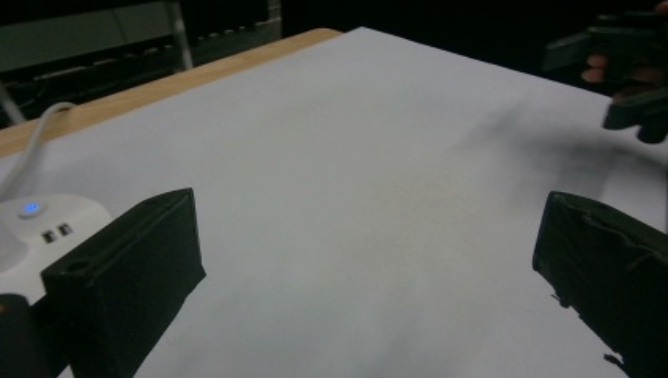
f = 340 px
Input: depth of the spot at pixel (x=597, y=114)
Round it. Use a full sentence.
Output: From where the picture was taken, the spot at pixel (x=597, y=114) is about 0.4 metres away.
Input: What's the range from the camera to the spot at pixel (x=355, y=155)? Round it. Use a full sentence.
Output: From the lens, the spot at pixel (x=355, y=155) is about 0.3 metres away.
Input: How far is the spot at pixel (x=597, y=114) away from the spot at pixel (x=355, y=155)? Round it. Use a full sentence.
Output: The Euclidean distance from the spot at pixel (x=597, y=114) to the spot at pixel (x=355, y=155) measures 0.3 metres.
Input: Between the spot at pixel (x=87, y=298) and the spot at pixel (x=257, y=30), how much farther out is the latter? Round it. Use a full sentence.
Output: Relative to the camera, the spot at pixel (x=257, y=30) is deeper than the spot at pixel (x=87, y=298) by 2.2 metres.
Input: The spot at pixel (x=48, y=59) is how far from the camera? Round it. Use a full sentence.
Output: The depth of the spot at pixel (x=48, y=59) is 1.3 metres.
Input: How far does the spot at pixel (x=257, y=30) sit from the spot at pixel (x=48, y=59)? Round it. Use a full sentence.
Output: The 3D distance between the spot at pixel (x=48, y=59) and the spot at pixel (x=257, y=30) comes to 1.2 metres.
